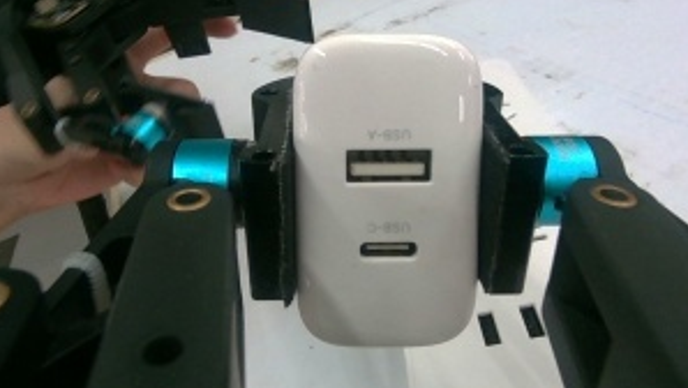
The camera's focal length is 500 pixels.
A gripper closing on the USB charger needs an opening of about 3.3 cm.
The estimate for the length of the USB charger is 5.7 cm.
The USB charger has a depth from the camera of 9.2 cm.
